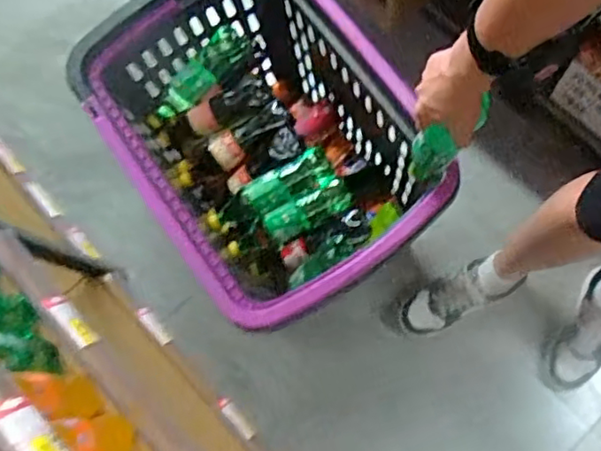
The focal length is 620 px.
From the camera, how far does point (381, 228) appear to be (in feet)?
3.926

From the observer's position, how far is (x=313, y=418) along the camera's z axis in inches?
51.05

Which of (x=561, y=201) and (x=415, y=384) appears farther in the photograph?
(x=415, y=384)

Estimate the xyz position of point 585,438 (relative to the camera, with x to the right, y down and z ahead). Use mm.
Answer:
(593, 443, 1242)

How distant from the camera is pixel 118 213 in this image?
4.865 ft

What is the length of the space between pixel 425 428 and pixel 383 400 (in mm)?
106

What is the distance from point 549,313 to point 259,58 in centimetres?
81.2

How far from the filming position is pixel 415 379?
1329mm

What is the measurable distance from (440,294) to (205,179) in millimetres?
527

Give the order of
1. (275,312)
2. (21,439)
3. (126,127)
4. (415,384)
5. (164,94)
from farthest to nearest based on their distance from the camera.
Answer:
(415,384) > (164,94) > (126,127) > (275,312) > (21,439)

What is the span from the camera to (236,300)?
0.921 meters

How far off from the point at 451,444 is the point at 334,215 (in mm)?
572

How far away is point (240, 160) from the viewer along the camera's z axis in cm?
117.4

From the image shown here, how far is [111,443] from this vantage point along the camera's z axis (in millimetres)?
809

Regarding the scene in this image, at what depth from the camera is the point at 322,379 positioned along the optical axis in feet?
4.349

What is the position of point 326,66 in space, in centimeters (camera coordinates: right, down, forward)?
(5.0, -30.4, 117.4)

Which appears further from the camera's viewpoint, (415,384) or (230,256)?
(415,384)

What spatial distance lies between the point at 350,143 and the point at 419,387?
0.548m

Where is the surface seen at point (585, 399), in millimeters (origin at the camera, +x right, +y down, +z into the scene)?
(600, 366, 1254)

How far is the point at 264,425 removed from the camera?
1.260 m

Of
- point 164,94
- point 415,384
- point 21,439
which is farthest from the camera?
point 415,384

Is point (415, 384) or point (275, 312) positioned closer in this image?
point (275, 312)

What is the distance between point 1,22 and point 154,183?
3.330 ft
